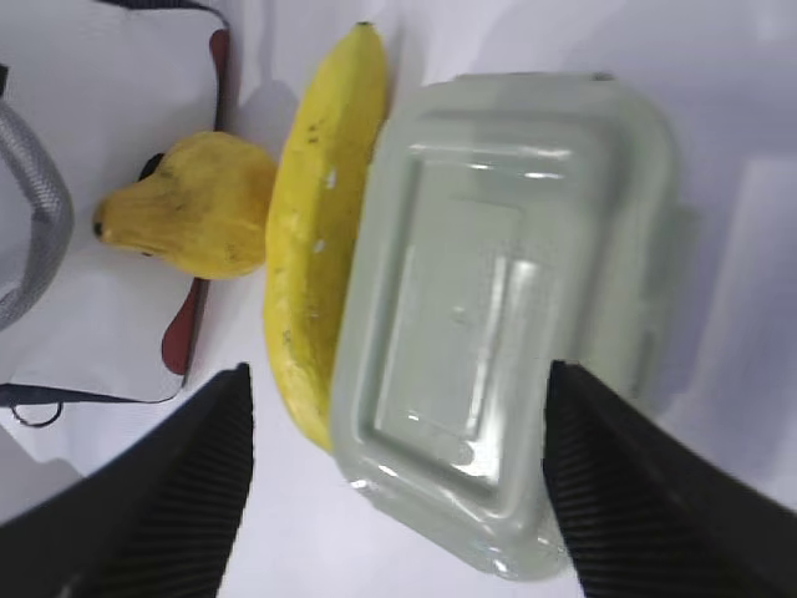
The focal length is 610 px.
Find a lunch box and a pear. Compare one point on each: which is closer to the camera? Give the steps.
Lunch box: at (499, 310), depth ≈ 17.3 cm
Pear: at (192, 206), depth ≈ 28.1 cm
Depths: 17.3 < 28.1
Closer: lunch box
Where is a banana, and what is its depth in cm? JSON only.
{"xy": [318, 224], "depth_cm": 26.5}
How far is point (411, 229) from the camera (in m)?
0.19
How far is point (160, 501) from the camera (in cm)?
7.6
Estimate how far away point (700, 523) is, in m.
0.07
